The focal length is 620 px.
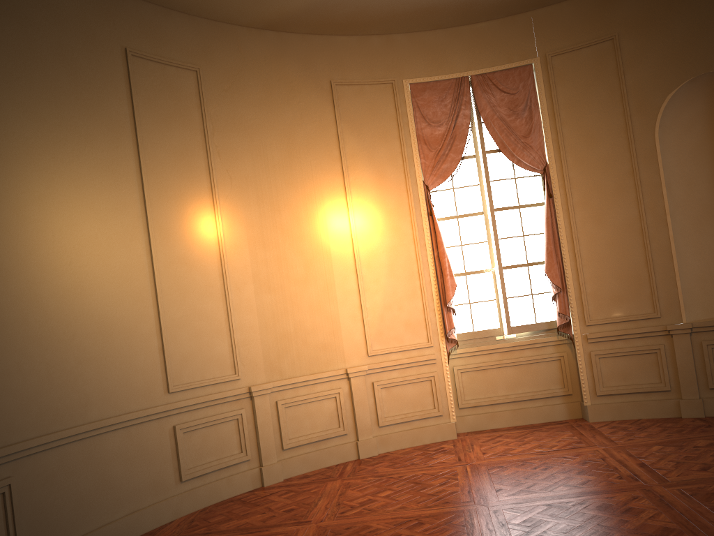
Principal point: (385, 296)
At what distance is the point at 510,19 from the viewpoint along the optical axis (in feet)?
21.2

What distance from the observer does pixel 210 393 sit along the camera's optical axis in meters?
5.25

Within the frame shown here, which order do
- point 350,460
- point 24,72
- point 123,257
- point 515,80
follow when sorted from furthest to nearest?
point 515,80, point 350,460, point 123,257, point 24,72

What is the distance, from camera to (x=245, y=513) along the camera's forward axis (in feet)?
15.5

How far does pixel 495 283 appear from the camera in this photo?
21.7ft

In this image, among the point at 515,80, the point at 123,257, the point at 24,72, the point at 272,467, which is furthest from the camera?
the point at 515,80

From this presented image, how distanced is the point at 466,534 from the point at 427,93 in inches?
178

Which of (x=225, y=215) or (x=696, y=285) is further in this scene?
(x=696, y=285)

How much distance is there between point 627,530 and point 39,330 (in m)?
3.77

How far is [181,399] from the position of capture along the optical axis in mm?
5027

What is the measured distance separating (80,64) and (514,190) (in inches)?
165

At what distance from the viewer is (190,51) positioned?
5.52m

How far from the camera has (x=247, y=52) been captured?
5897 millimetres

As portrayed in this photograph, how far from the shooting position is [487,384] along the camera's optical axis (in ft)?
21.7

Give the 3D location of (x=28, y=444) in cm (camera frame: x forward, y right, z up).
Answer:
(375, -217, -90)

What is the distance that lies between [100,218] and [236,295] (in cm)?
135

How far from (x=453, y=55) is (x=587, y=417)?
4007mm

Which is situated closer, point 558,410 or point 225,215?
point 225,215

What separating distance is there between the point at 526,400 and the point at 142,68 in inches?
190

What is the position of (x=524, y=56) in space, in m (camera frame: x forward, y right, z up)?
(6.42, 1.44, 2.49)

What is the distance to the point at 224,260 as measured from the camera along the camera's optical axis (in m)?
5.48

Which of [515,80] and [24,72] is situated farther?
[515,80]

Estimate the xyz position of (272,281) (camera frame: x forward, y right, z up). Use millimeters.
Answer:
(5794, -1055, 140)
